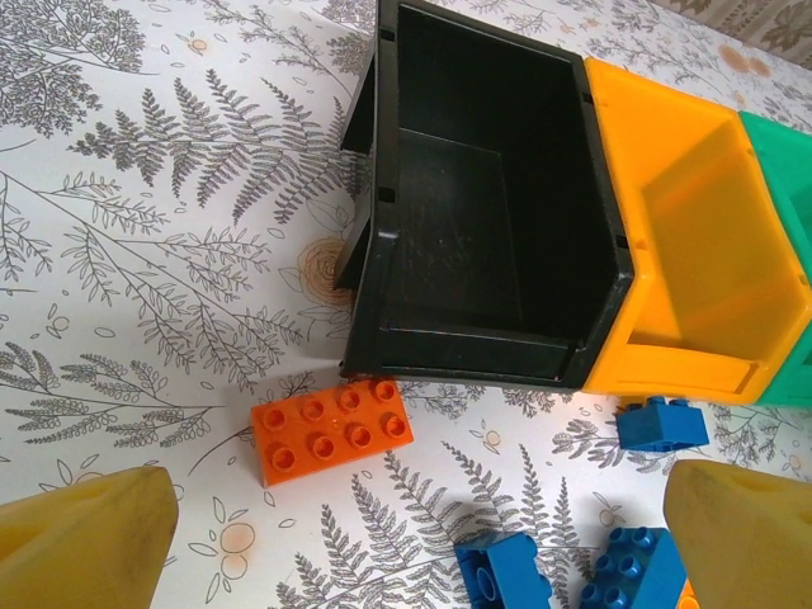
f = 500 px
(1) Side offset from my fingertips to the black plastic bin at column 486, row 263?
[A] right by 4.2 cm
[B] left by 4.2 cm
Solution: A
(2) how far left-right is the red-orange lego at column 314, row 432 relative to the hand
[A] left by 4.1 cm
[B] right by 4.1 cm
Solution: A
(3) Checking alignment with the orange bin at column 717, row 307: does the arm go left or right?
[A] left
[B] right
Solution: B
